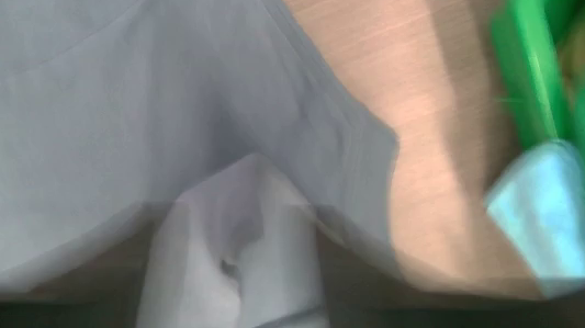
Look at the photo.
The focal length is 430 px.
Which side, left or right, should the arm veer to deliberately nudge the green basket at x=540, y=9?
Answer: right
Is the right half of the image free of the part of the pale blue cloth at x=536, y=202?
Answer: no
